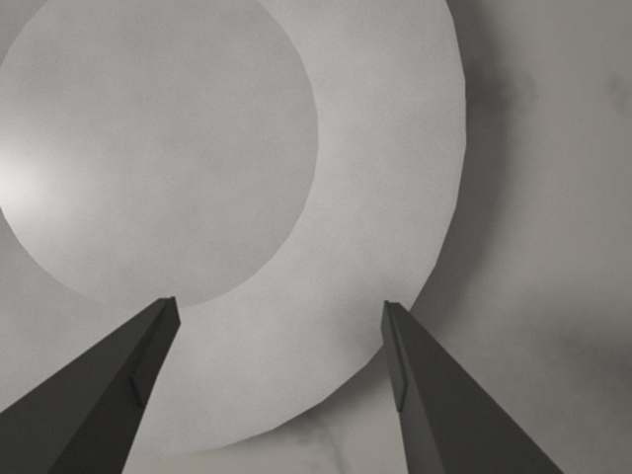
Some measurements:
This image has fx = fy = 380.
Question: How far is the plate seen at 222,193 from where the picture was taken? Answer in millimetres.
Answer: ~164 mm

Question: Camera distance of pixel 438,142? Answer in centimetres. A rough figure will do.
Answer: ~14 cm

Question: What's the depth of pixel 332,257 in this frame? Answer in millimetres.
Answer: ~155 mm

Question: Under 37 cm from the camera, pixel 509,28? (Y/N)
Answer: Y

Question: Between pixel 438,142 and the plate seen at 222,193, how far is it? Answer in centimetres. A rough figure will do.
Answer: ~9 cm

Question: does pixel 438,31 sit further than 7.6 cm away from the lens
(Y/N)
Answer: Y

